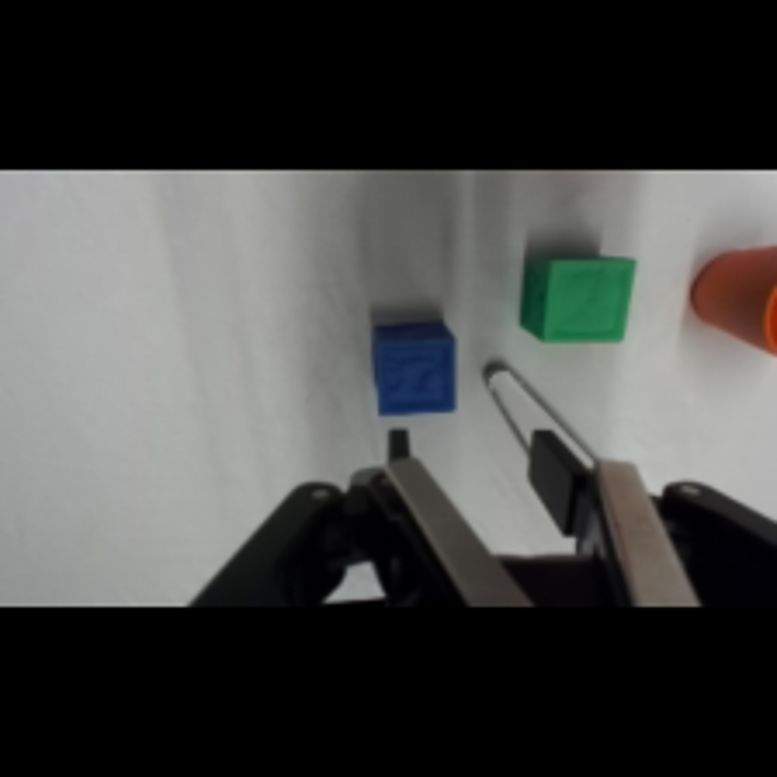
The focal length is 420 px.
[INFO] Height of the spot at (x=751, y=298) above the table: 6 centimeters
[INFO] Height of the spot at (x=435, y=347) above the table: 5 centimeters
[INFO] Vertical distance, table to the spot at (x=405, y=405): 5 centimeters
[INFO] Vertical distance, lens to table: 33 centimeters
